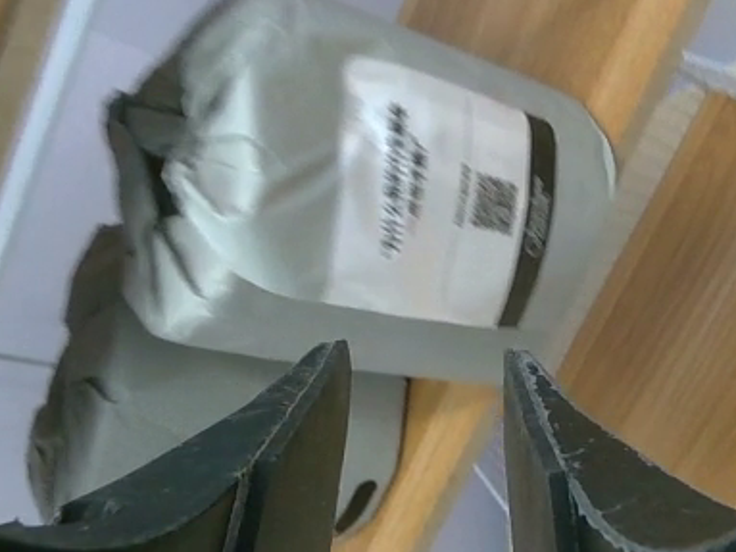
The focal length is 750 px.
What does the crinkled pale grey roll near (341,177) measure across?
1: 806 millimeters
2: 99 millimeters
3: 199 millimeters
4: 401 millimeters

2: 99 millimeters

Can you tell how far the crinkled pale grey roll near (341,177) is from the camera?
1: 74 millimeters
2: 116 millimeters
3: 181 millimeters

3: 181 millimeters

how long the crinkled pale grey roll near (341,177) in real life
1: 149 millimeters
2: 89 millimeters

1: 149 millimeters

